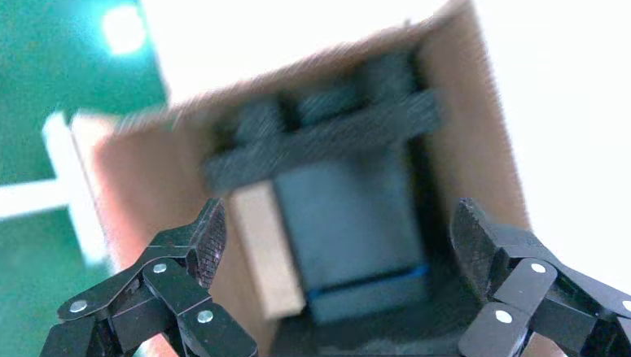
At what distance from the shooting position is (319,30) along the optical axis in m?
0.47

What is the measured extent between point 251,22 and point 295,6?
62 millimetres

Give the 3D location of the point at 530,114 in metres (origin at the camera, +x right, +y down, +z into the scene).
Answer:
(0.272, -0.081, 0.452)

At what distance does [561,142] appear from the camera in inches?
17.43

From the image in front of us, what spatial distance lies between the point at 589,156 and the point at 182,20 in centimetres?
55.7

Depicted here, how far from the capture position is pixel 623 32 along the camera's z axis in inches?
16.71

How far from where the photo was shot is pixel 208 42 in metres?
0.49

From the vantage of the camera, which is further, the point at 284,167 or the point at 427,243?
the point at 427,243

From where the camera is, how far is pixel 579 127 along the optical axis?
17.25 inches

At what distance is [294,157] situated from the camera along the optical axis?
369 mm

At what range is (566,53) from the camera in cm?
43.1

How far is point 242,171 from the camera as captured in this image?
38.0 centimetres

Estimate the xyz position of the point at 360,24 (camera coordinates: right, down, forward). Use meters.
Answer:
(0.057, -0.196, 0.458)

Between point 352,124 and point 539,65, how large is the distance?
260mm

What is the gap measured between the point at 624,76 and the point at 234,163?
18.50 inches

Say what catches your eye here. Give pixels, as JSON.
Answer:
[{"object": "carton", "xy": [470, 111]}]
